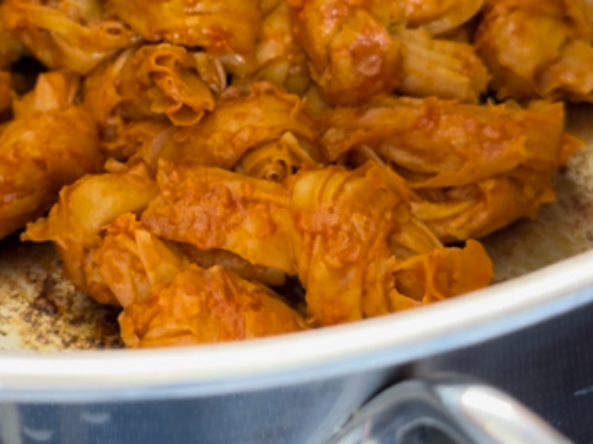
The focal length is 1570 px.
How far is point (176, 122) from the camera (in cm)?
41.4
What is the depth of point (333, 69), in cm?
41.7
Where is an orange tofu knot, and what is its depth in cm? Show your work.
Pixel: (460, 159)
Opposite edges: (323, 136), (553, 172)
Size in pixels = sqrt((553 - 323)^2 + (172 - 136)^2) = 233 px
Actual size ≈ 6.0 cm
Distance from the camera = focal length * actual size / size in pixels = 1570 * 6.0 / 233 = 40.4 cm
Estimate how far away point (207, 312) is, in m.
0.352
